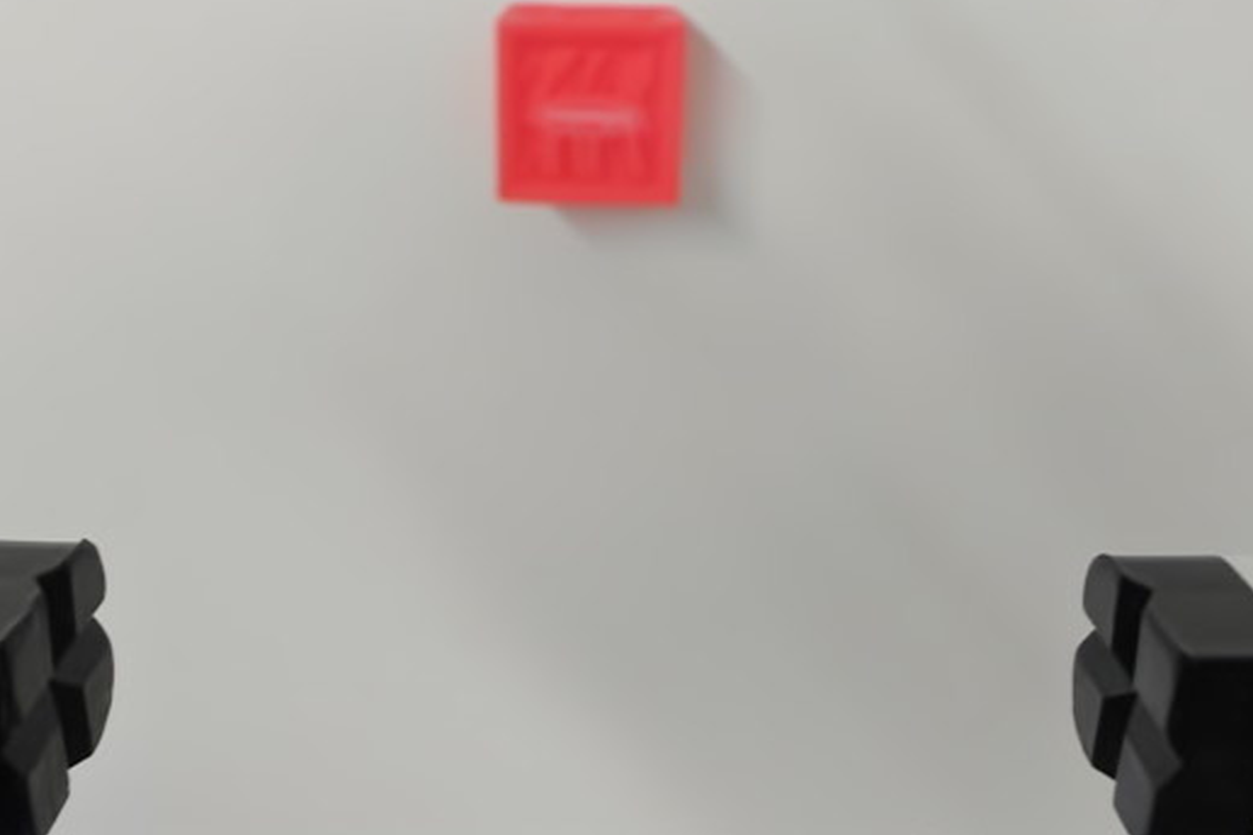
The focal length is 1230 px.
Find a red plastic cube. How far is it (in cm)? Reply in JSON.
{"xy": [591, 78], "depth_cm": 35.0}
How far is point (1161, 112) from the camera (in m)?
0.402
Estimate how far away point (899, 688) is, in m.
0.460
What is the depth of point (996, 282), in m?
0.417
